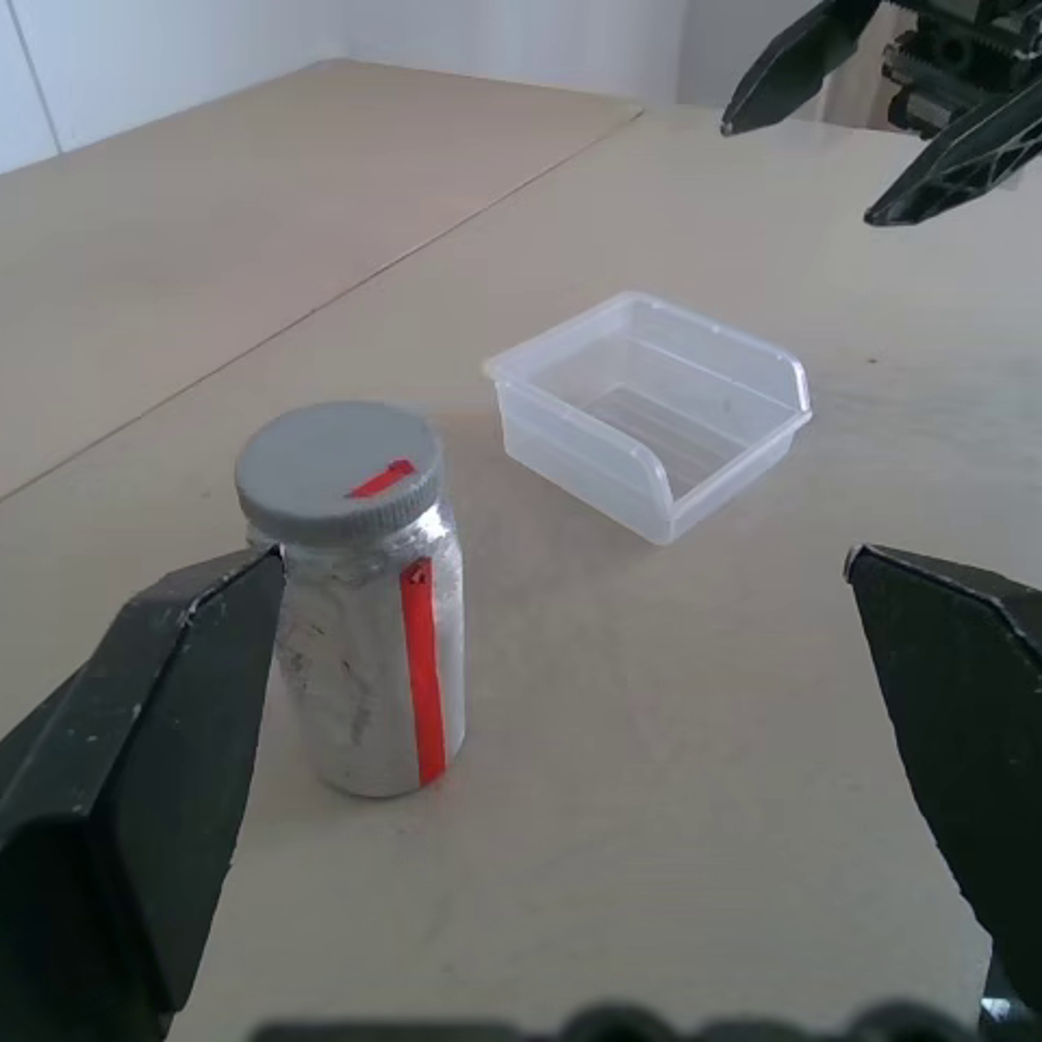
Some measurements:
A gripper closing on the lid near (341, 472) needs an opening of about 0.05 m.
